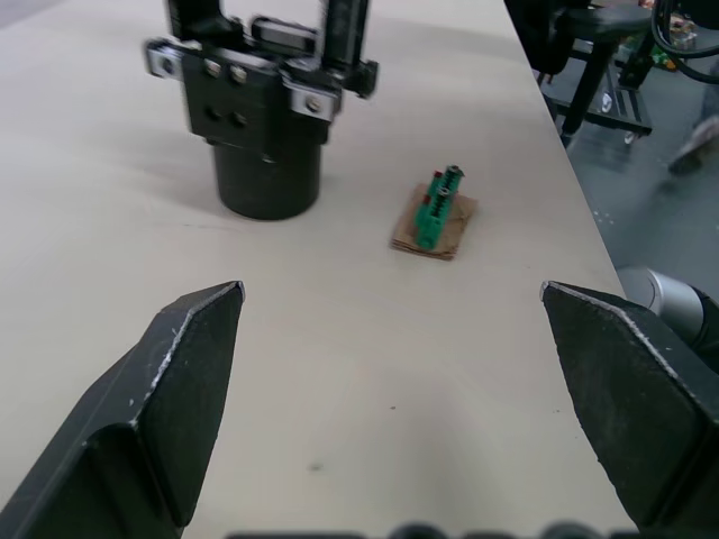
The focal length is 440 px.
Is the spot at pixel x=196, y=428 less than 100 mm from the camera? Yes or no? Yes
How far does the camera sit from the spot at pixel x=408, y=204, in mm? 212 mm
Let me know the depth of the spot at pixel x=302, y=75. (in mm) 150 mm
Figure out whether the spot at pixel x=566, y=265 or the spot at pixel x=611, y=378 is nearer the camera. The spot at pixel x=611, y=378
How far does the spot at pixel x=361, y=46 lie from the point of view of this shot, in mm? 150 mm
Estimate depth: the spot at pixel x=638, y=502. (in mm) 67 mm
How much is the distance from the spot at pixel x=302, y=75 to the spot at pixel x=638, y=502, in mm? 145 mm
